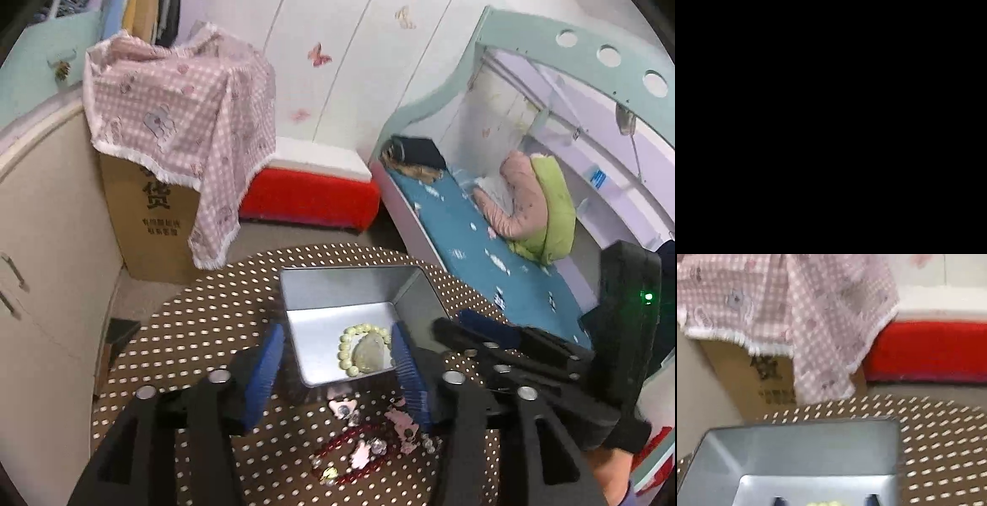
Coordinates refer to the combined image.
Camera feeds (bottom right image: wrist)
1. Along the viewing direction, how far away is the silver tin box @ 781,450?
20.9 cm.
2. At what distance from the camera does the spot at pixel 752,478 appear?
24.0 cm.
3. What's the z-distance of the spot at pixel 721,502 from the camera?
20.3 cm.
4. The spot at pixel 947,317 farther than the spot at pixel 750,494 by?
87.7 cm.
